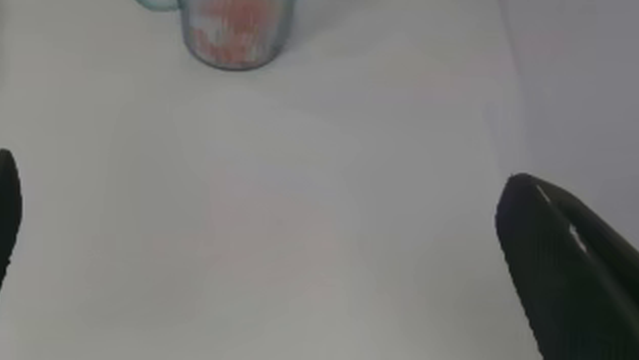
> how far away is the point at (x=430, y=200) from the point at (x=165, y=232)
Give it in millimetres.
164 mm
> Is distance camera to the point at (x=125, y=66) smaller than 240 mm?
no
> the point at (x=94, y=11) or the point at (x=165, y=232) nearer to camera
the point at (x=165, y=232)
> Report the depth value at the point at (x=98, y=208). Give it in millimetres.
381 mm
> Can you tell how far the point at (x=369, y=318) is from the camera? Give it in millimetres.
376 mm
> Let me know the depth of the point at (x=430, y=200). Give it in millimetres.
426 mm
